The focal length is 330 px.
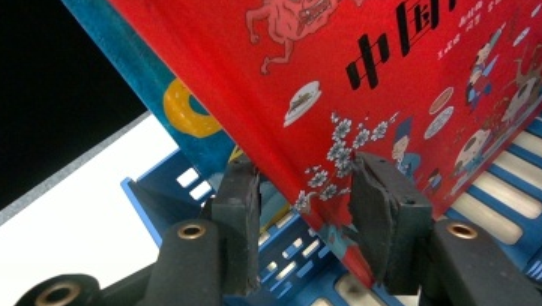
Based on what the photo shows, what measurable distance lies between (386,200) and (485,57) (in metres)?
0.11

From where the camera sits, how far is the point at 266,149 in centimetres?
8.0

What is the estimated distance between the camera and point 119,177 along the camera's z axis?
316 millimetres

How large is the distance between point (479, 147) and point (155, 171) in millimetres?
194

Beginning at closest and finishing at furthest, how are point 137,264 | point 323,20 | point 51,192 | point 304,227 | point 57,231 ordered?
point 323,20 → point 304,227 → point 137,264 → point 57,231 → point 51,192

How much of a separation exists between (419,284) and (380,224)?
0.050 ft

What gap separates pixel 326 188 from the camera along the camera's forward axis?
0.322ft

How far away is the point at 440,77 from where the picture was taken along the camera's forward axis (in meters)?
0.12

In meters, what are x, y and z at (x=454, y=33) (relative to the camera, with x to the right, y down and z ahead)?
(0.067, -0.044, 0.118)

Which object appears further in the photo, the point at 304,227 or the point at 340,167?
the point at 304,227

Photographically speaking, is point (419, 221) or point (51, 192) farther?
point (51, 192)

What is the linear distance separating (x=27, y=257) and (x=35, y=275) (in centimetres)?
2.4

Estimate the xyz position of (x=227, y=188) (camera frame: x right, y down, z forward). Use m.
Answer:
(-0.011, 0.009, 0.079)

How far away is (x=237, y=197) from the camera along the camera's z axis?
2.93 inches

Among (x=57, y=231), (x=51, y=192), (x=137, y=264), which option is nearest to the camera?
(x=137, y=264)

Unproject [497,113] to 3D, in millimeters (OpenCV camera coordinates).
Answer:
(131, -23, 185)

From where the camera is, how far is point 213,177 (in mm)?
182

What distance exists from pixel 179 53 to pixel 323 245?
0.15 meters

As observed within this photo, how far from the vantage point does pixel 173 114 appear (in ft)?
0.49

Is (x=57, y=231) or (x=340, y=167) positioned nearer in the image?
(x=340, y=167)

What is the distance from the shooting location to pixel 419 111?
122 millimetres

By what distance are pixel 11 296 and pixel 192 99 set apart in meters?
0.26

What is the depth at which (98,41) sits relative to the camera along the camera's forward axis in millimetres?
119
